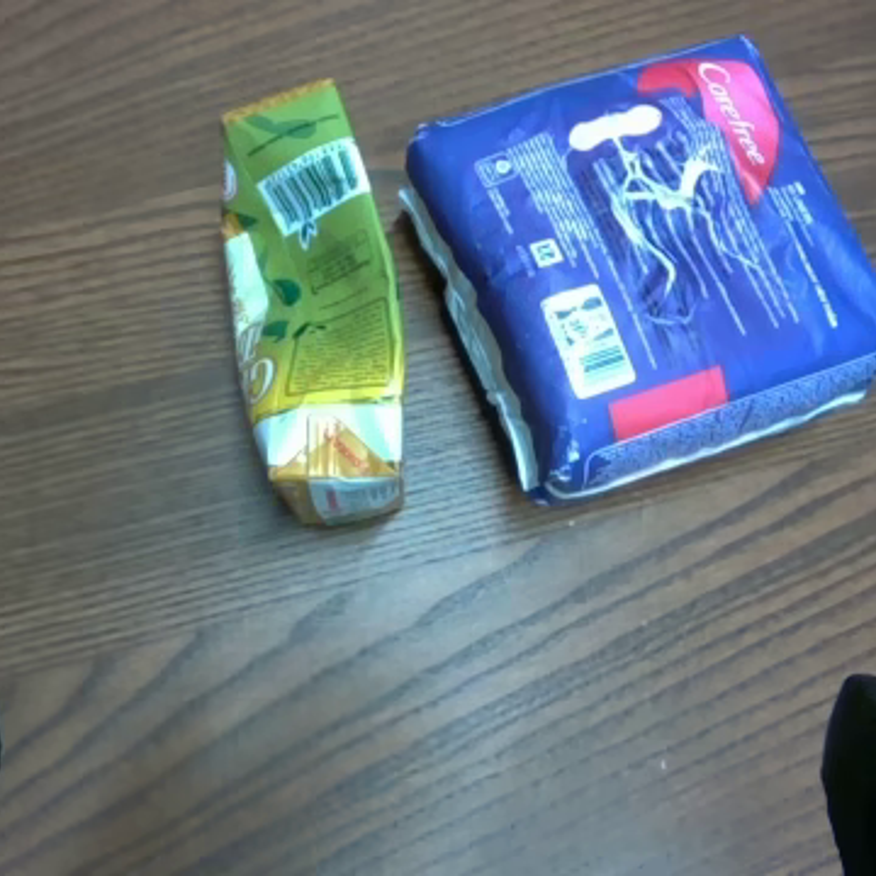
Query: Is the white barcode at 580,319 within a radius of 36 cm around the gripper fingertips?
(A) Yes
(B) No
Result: (A)
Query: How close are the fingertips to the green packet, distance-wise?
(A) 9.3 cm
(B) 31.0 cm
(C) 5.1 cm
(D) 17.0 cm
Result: (D)
